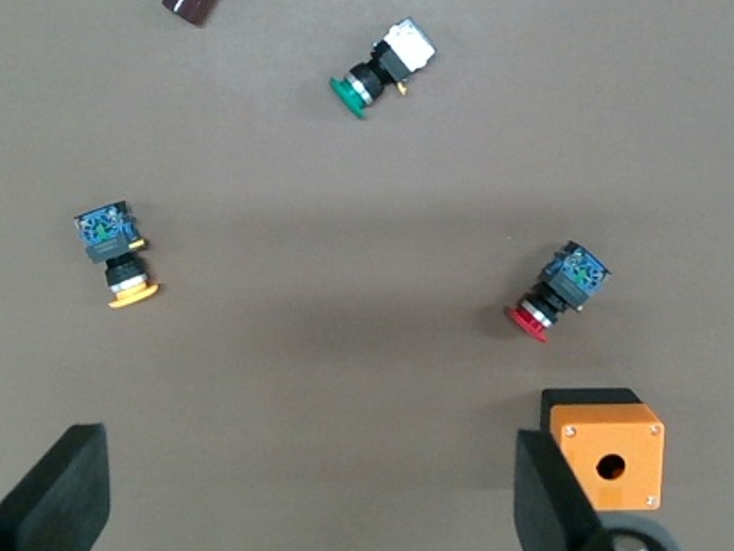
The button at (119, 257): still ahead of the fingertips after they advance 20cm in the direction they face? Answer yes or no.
Yes
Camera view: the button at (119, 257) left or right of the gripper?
Left
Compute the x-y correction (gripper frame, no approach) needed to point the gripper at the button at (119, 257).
Left by 17.5cm / down by 3.5cm
